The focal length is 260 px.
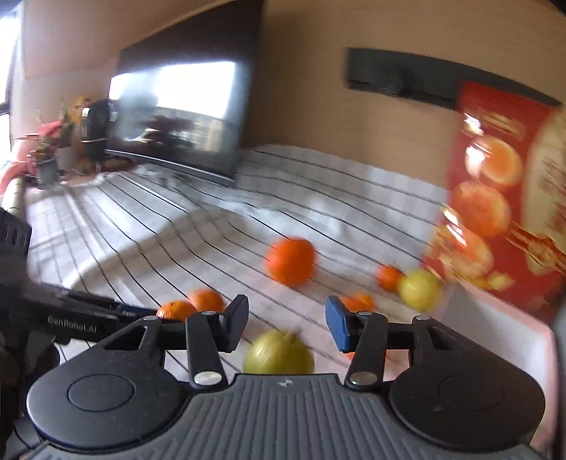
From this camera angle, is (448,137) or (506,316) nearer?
(506,316)

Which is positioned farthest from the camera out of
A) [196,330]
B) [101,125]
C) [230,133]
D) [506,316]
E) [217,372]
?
[101,125]

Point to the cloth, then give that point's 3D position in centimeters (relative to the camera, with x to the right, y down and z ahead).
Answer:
(177,230), at (-20.2, -1.5, 45.4)

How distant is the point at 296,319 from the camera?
13.29 inches

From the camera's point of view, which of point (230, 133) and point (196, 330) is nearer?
point (196, 330)

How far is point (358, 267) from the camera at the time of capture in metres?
0.456

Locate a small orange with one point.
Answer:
(389, 277)

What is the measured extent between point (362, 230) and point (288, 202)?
165mm

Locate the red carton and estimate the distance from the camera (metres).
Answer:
[509,198], 0.258 metres

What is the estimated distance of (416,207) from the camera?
1.452ft

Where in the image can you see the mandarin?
(175, 309)

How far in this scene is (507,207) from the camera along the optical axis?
263 mm

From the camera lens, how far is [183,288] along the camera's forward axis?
36.7cm

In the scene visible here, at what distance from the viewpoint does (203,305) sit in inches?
11.50

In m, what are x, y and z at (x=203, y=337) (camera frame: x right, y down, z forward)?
(-0.027, 0.031, 0.077)

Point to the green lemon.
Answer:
(279,353)

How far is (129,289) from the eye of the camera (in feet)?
1.123

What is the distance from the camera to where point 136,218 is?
1.573ft

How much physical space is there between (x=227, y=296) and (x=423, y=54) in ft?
1.679

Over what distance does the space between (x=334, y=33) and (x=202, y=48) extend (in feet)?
0.939

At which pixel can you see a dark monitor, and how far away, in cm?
(184, 117), 53.3 cm

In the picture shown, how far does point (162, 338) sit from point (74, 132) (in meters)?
1.301

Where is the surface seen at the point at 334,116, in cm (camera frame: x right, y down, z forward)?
(9.5, -24.3, 48.1)
